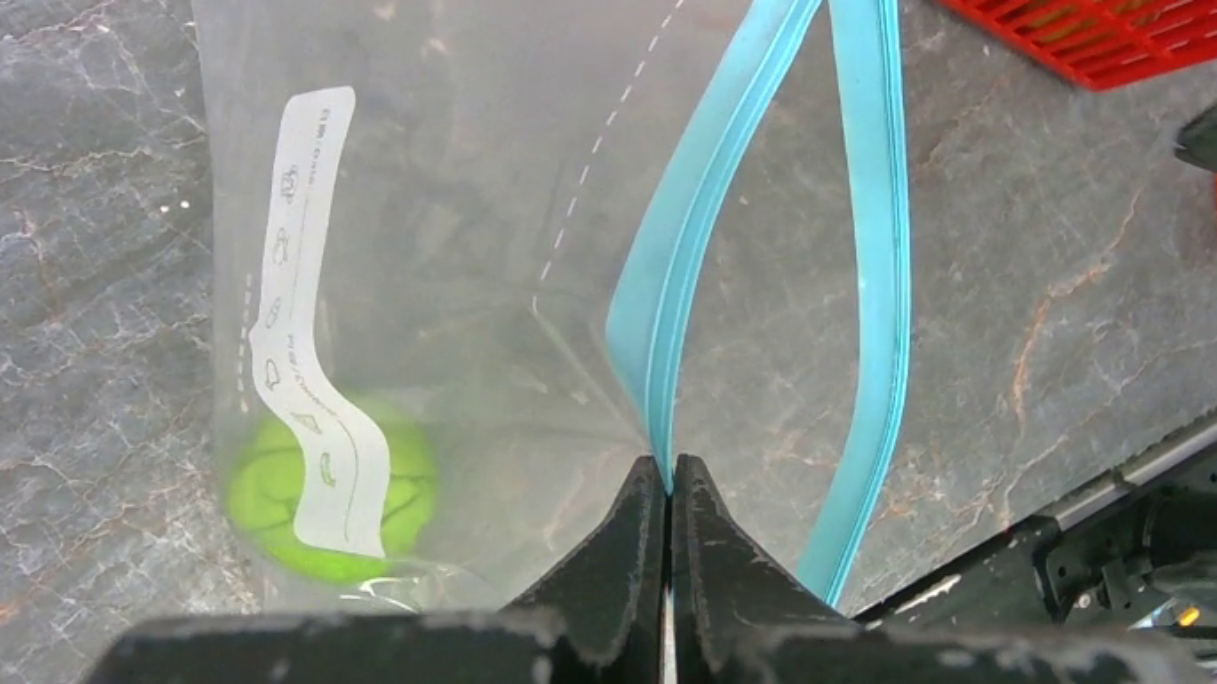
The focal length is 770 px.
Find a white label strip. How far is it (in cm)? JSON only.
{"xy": [345, 452], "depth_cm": 32.1}
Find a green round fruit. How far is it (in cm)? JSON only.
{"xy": [262, 500], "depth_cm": 30.9}
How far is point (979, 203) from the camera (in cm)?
44.5
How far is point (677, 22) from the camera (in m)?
0.382
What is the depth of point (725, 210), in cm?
38.7
